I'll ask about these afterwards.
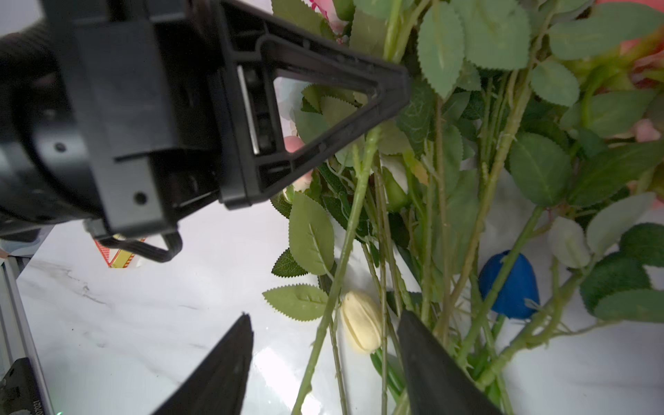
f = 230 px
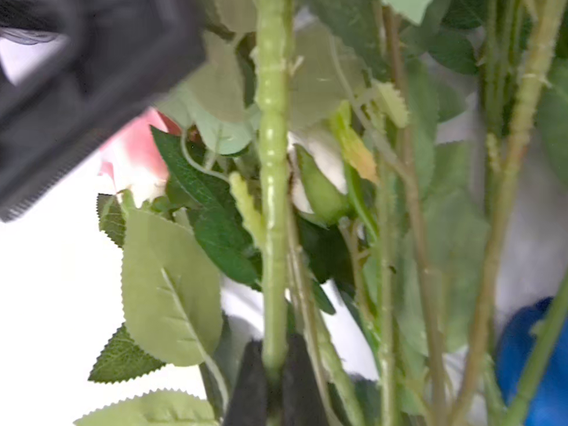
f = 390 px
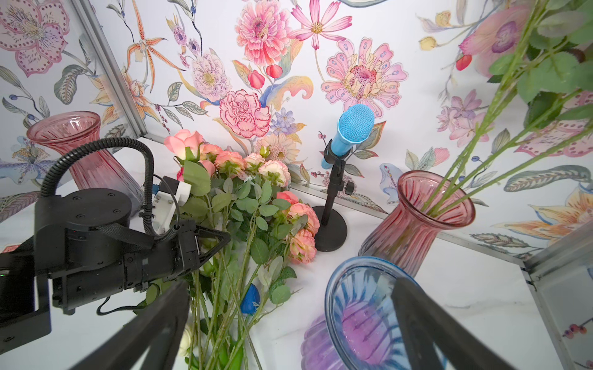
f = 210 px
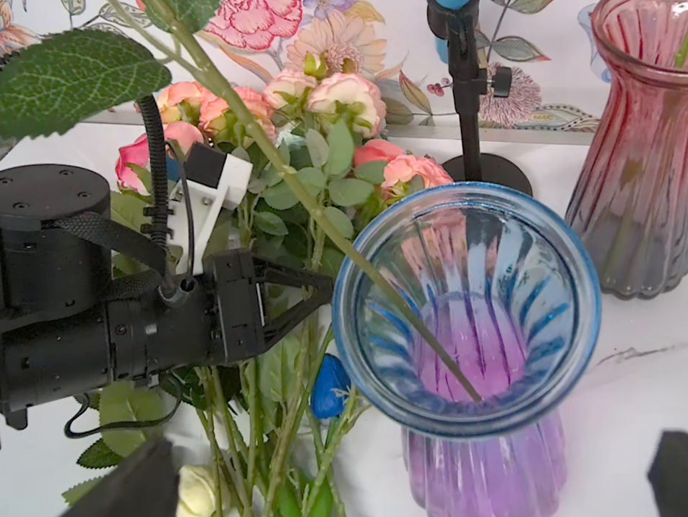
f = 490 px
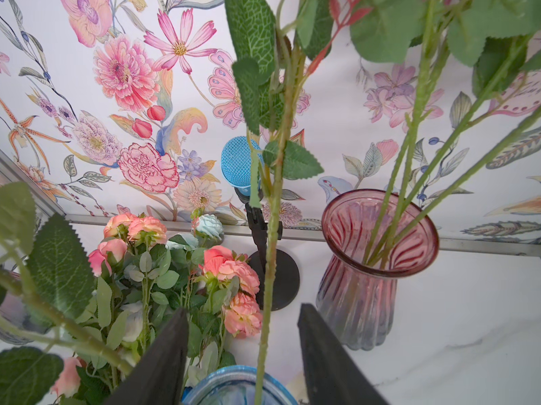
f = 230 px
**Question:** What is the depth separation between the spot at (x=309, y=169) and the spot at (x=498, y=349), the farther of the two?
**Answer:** By about 9.2 in.

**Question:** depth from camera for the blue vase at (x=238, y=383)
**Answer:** Its depth is about 6.4 in.

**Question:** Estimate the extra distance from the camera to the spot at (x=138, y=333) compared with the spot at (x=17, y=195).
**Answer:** 9.8 in.

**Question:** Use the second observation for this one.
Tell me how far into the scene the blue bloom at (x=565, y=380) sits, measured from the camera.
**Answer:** The camera is 5.4 in from the blue bloom at (x=565, y=380).

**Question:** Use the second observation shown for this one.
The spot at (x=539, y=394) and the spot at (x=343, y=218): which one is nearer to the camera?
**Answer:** The nearer one is the spot at (x=539, y=394).

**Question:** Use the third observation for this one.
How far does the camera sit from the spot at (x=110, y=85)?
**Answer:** I'd estimate 25.3 in.

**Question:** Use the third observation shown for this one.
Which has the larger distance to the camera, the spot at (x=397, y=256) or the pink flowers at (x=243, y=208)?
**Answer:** Farther: the pink flowers at (x=243, y=208)

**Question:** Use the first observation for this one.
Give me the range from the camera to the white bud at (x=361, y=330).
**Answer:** Roughly 6.9 in from the viewpoint.

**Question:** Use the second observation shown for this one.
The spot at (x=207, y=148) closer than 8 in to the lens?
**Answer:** Yes

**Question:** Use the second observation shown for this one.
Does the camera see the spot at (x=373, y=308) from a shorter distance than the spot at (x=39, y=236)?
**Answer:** Yes

